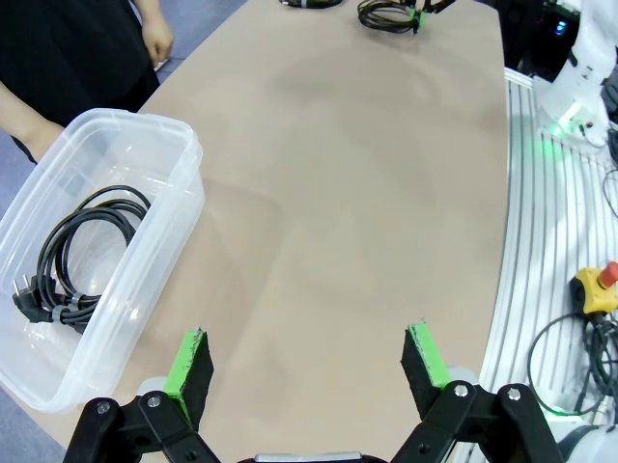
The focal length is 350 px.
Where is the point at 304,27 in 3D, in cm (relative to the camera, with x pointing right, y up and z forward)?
(-0.8, 43.0, 62.7)

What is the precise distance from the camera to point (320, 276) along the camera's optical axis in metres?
0.393

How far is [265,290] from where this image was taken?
38.6 centimetres

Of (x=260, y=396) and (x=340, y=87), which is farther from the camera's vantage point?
(x=340, y=87)

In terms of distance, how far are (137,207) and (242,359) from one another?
230 mm

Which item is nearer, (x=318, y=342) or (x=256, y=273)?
(x=318, y=342)

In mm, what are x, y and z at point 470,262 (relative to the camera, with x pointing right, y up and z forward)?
(198, -31, 396)

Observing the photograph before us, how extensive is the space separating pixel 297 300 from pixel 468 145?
343 mm

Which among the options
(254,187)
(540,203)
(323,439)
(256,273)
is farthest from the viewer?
(540,203)

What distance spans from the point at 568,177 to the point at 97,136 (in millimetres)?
906

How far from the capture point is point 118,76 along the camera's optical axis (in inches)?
23.89

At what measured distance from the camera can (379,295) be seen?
15.00 inches

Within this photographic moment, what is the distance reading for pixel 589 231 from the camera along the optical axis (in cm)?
57.1

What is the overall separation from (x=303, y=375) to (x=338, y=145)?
0.307 meters

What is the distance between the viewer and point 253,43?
60.1 centimetres

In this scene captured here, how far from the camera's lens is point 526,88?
2.517 ft

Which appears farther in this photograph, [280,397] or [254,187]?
[254,187]

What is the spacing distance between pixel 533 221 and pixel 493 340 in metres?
0.258

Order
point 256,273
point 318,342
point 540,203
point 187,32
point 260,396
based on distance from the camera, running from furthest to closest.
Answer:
point 187,32 → point 540,203 → point 256,273 → point 318,342 → point 260,396

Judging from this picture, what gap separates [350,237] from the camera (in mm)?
413

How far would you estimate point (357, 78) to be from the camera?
54.5 cm

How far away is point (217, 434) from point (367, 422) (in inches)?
6.13

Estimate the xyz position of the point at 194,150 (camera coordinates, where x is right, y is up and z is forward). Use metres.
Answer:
(-0.117, 0.089, 0.338)
